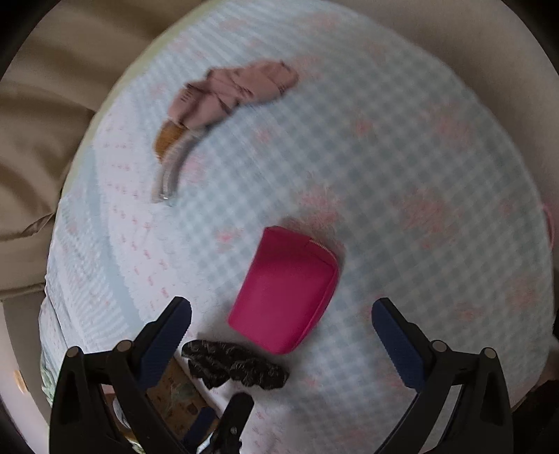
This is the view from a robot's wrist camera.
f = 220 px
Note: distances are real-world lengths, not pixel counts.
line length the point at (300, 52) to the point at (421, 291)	23.5 centimeters
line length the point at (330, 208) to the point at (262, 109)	10.6 centimeters
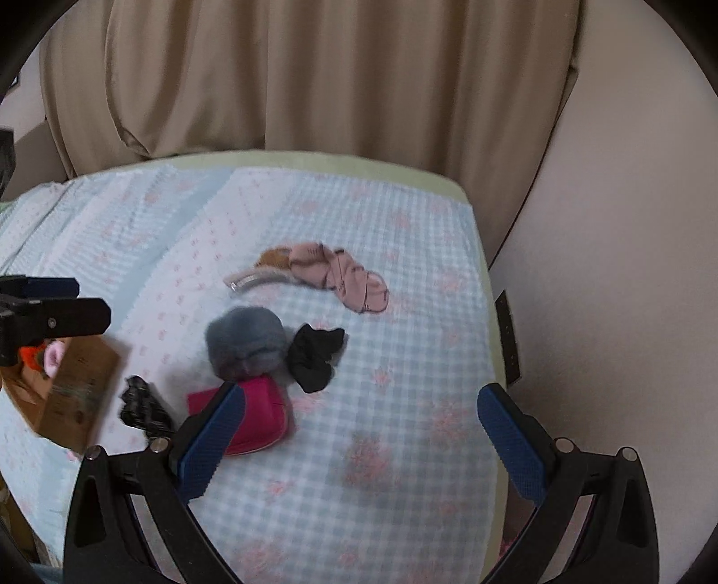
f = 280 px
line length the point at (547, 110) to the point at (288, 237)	57.8 centimeters
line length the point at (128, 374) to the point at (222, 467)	16.6 centimeters
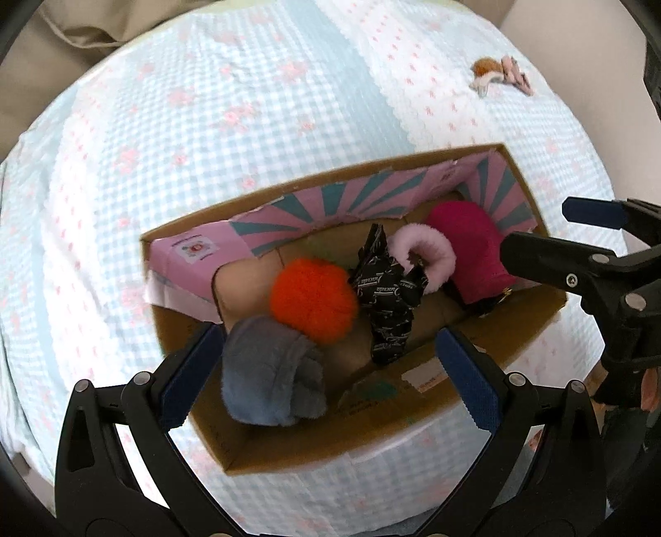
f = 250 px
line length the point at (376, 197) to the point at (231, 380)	15.9 centimeters
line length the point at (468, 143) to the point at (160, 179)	35.9 centimeters
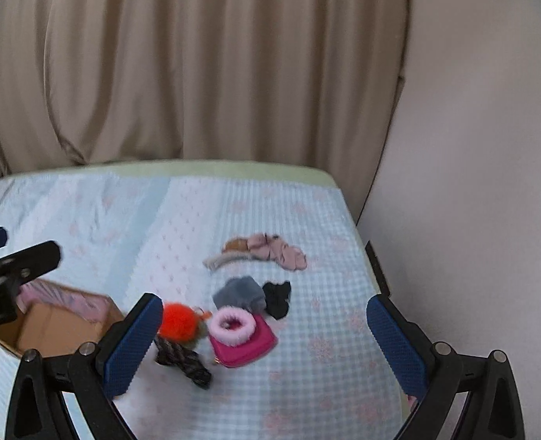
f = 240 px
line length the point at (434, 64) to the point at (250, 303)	72.5 centimeters
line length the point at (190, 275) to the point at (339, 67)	70.3 centimeters
